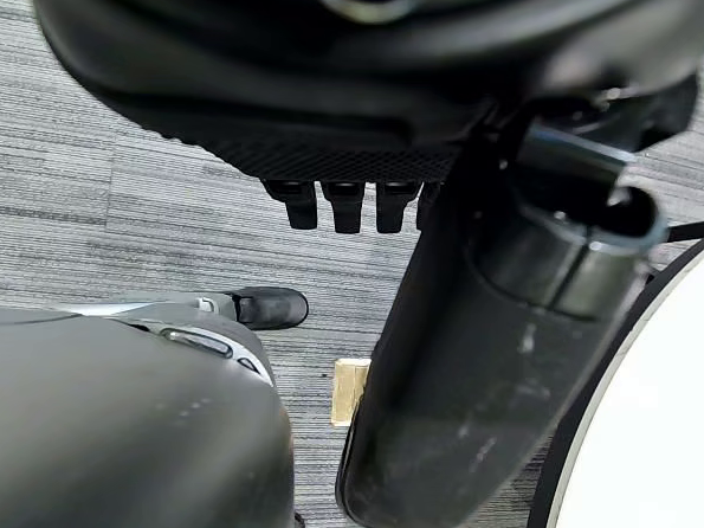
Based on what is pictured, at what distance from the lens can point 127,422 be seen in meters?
0.08

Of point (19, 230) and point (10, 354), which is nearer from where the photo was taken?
point (10, 354)

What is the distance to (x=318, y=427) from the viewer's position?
1.934 ft

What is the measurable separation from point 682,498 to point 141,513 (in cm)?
43.1

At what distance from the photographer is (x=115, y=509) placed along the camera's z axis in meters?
0.06

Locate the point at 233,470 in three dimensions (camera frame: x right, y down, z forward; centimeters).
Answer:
(-2.8, 4.9, 8.4)

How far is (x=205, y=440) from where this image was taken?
8.7 cm

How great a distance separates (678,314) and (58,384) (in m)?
0.41

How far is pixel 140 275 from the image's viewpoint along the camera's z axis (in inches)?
22.33

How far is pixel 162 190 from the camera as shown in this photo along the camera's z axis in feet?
1.92

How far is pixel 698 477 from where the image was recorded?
0.967 feet

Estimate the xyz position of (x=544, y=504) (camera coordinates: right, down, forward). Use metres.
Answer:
(0.157, 0.196, 0.274)

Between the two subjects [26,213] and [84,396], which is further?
[26,213]

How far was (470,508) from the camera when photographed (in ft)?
0.23

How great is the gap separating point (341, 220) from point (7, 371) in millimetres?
123

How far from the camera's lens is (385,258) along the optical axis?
635 millimetres

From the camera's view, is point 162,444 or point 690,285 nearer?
point 162,444

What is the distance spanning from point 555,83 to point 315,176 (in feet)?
0.18

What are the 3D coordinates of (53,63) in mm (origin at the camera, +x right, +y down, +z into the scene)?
(-450, -303, 578)

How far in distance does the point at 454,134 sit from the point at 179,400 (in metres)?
0.09

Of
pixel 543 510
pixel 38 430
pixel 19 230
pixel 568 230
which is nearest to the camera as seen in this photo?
pixel 568 230

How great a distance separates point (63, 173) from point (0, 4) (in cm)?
28.3

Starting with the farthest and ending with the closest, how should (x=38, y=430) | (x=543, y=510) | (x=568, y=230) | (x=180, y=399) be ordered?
(x=543, y=510)
(x=180, y=399)
(x=38, y=430)
(x=568, y=230)
